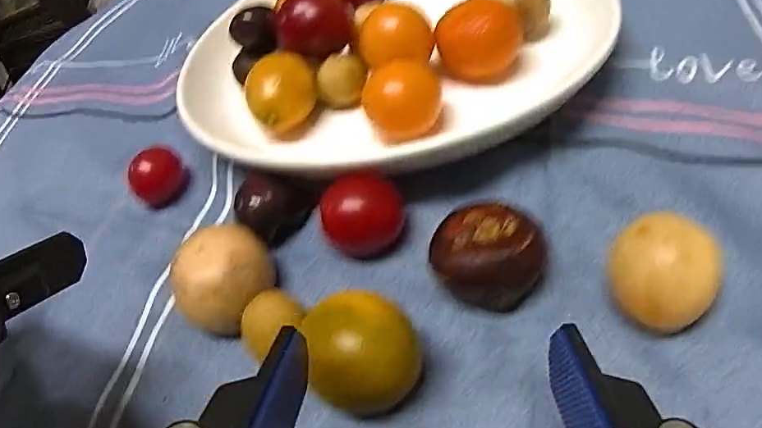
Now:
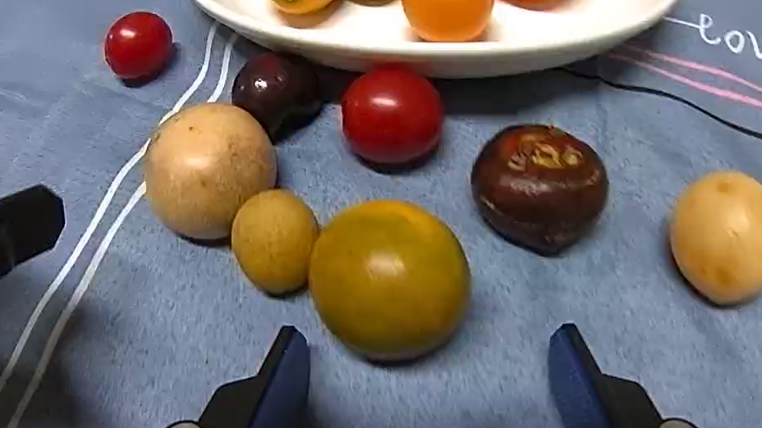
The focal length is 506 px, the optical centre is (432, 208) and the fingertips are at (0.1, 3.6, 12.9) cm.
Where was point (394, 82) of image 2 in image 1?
[358, 186]
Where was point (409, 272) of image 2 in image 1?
[364, 347]
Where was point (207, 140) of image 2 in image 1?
[213, 257]
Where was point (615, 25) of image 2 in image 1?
[554, 90]
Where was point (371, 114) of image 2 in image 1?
[342, 217]
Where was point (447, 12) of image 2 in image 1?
[397, 115]
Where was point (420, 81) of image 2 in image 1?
[381, 181]
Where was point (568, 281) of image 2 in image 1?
[522, 332]
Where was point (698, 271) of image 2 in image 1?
[633, 309]
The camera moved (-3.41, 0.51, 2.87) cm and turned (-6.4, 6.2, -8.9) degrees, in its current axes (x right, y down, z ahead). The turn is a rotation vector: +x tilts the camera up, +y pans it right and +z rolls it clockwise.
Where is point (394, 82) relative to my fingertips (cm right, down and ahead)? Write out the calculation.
Same point in image 1: (358, 186)
Lens distortion: small
Corrected for the turn = (358, 186) rotated by (6.4, -6.2, 8.9) degrees = (309, 112)
Shift in x = 309 - 394 = -85 px
Pixels from centre = 309 - 432 = -123 px
Depth = (focal length · move right - pixels from centre · move ahead) / shift = (506 · (-3.41) - (-123) · 2.87) / (-85) = (-1725.46 - (-353.01)) / (-85) = -1372.45 / (-85) = 16.1 cm
Right of the camera = (x - centre x) · depth / focal length = (394 - 432) · 16.1 / 506 = -1.2 cm
Down from the camera = (y - centre y) · depth / focal length = (82 - 208) · 16.1 / 506 = -4.0 cm
Offset = (right, down, depth) - fingertips = (-1.2, -4.0, 16.1) - (0.1, 3.6, 12.9) = (-1.3, -7.6, 3.2) cm
Is that point where the fingertips would close? no
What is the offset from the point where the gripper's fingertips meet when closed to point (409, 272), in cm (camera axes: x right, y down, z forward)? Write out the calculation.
Same point in image 1: (364, 347)
Lens distortion: small
Corrected for the turn = (364, 347) rotated by (6.4, -6.2, 8.9) degrees = (293, 274)
Shift in x = 293 - 409 = -116 px
Pixels from centre = 293 - 432 = -139 px
Depth = (focal length · move right - pixels from centre · move ahead) / shift = (506 · (-3.41) - (-139) · 2.87) / (-116) = (-1725.46 - (-398.93)) / (-116) = -1326.53 / (-116) = 11.4 cm
Right of the camera = (x - centre x) · depth / focal length = (409 - 432) · 11.4 / 506 = -0.5 cm
Down from the camera = (y - centre y) · depth / focal length = (272 - 208) · 11.4 / 506 = 1.4 cm
Offset = (right, down, depth) - fingertips = (-0.5, 1.4, 11.4) - (0.1, 3.6, 12.9) = (-0.6, -2.2, -1.5) cm
Is that point where the fingertips would close? no
